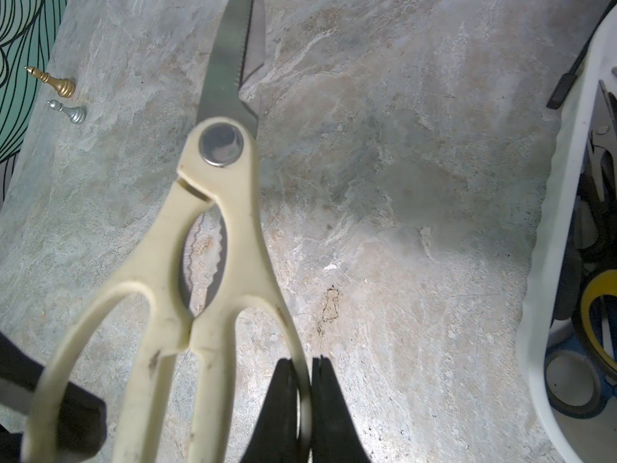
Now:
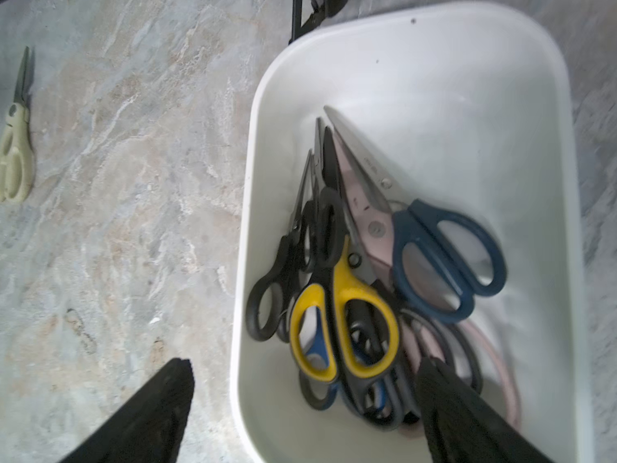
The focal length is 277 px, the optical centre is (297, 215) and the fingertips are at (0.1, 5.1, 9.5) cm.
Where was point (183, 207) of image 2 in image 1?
[382, 155]
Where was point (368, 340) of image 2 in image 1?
out of view
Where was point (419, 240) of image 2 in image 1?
out of view
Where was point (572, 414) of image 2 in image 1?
out of view
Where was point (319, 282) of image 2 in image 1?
out of view
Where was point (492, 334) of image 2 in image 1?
out of view
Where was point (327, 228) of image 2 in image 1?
out of view
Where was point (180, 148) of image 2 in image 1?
[385, 91]
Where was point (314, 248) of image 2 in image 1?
[611, 227]
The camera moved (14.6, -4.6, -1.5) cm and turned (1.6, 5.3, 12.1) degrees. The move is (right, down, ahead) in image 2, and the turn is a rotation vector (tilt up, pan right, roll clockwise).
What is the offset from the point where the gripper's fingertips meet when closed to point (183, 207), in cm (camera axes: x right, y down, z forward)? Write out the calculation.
Same point in image 1: (382, 155)
Lens distortion: small
With the camera's turn undone = (382, 155) rotated by (-1.6, -5.3, -12.1) degrees = (341, 151)
Shift in x = 341 - 183 = 158 px
Pixels from centre = 341 - 297 = 44 px
Depth = (focal length · move right - pixels from centre · move ahead) / shift = (277 · 14.6 - 44 · (-1.5)) / 158 = (4044.2 - (-66)) / 158 = 4110.2 / 158 = 26.0 cm
Right of the camera = (x - centre x) · depth / focal length = (183 - 297) · 26.0 / 277 = -10.7 cm
Down from the camera = (y - centre y) · depth / focal length = (207 - 215) · 26.0 / 277 = -0.8 cm
From the fingertips = (right, down, depth) - fingertips = (-10.7, -0.8, 26.0) - (0.1, 5.1, 9.5) = (-10.8, -5.9, 16.5) cm
Would closing now pinch that exact spot? no
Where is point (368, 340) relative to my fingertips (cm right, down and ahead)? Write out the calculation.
Same point in image 1: out of view, so can't triangulate
Estimated depth ≈ 16.4 cm
Right of the camera ≈ 4.2 cm
Down from the camera ≈ 6.9 cm
From the fingertips = (right, down, depth) - fingertips = (4.2, 6.9, 16.4) - (0.1, 5.1, 9.5) = (4.1, 1.8, 6.9) cm
Would closing now pinch that exact spot? no
